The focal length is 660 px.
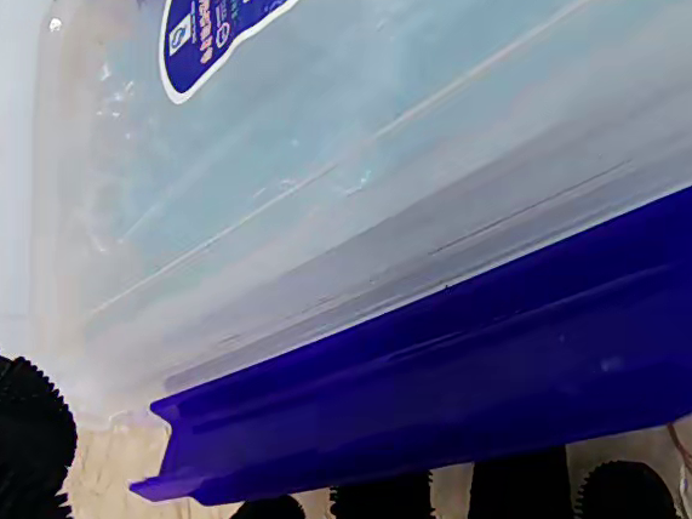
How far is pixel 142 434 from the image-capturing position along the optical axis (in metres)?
0.263

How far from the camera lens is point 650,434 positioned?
0.448ft

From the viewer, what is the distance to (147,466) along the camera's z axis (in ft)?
0.837

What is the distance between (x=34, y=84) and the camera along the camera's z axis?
40.9 centimetres
